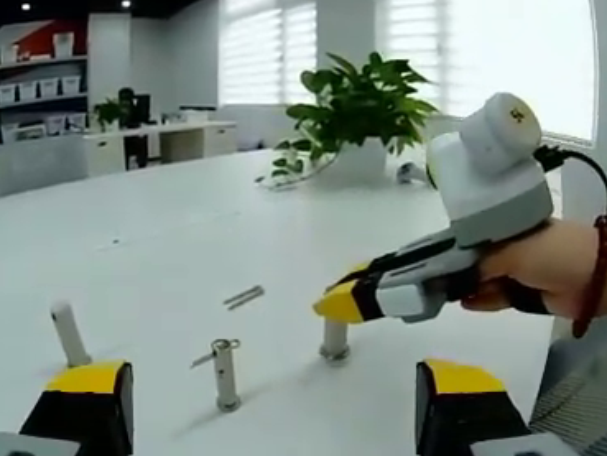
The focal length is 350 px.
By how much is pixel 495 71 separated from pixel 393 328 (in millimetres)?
2372

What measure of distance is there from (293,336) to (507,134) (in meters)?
0.258

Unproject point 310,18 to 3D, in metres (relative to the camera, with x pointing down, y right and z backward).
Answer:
(-2.055, 0.108, -3.001)

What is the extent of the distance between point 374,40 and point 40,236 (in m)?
2.777

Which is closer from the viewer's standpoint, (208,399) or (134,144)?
(208,399)

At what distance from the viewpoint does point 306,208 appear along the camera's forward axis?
28.30 inches

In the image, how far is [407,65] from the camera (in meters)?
0.808

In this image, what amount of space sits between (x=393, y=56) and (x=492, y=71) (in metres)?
0.831

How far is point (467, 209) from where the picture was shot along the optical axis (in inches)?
6.82

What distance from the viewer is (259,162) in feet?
3.988

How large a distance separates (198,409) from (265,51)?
3.925 meters

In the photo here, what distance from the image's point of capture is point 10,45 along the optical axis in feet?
10.195

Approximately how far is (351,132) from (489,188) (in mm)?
720

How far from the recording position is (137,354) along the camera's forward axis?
27.9 centimetres

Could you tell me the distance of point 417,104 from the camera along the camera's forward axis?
31.98 inches

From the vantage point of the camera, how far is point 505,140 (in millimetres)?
150

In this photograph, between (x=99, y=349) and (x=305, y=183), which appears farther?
(x=305, y=183)

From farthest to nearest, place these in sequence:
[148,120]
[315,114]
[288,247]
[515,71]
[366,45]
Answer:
[148,120] > [366,45] > [515,71] > [315,114] > [288,247]

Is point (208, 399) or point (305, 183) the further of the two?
point (305, 183)

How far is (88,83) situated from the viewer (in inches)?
159.75

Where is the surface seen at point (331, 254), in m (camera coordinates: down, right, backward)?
(0.038, 0.041, -0.508)

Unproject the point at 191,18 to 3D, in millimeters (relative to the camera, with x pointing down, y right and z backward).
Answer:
(-3135, -1616, -4342)

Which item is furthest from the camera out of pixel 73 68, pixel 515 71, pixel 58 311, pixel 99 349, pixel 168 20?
pixel 168 20
